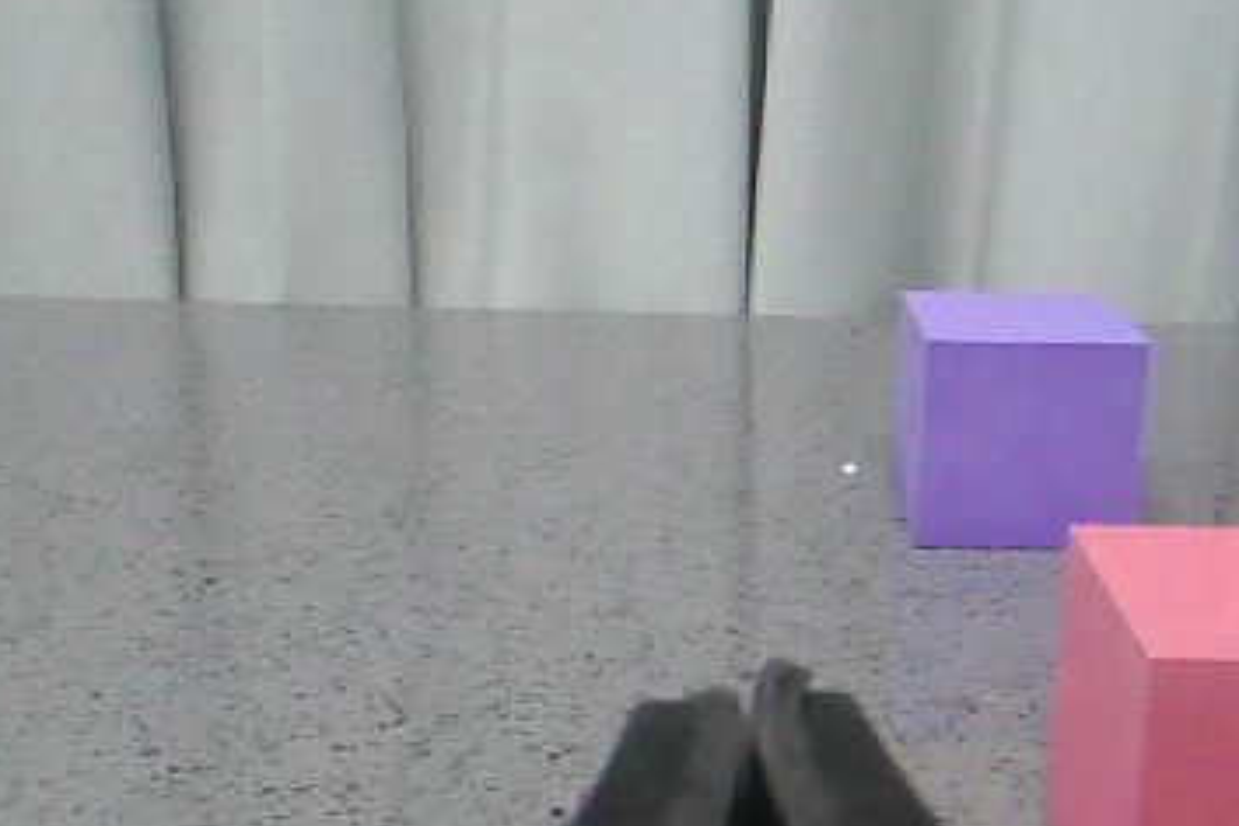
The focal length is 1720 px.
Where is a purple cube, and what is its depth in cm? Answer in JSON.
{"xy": [1023, 386], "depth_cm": 46.3}
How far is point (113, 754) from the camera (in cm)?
35.6
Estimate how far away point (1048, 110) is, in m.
0.691
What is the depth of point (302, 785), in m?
0.346
